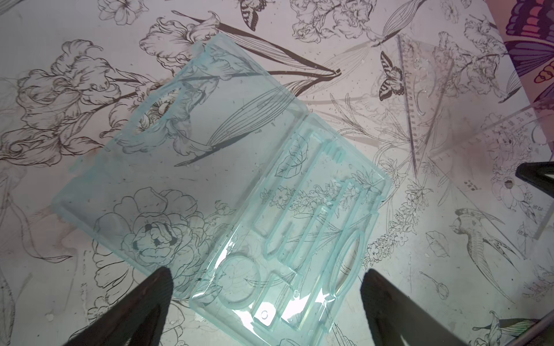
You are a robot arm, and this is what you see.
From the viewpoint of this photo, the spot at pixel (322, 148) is 26.7 cm away.
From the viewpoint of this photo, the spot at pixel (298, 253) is 23.2 cm away.
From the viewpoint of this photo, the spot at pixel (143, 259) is 19.4 cm away.
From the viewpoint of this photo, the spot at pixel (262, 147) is 24.7 cm away.
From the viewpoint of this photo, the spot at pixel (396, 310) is 7.0 cm away.
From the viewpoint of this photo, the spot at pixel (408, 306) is 6.8 cm away.
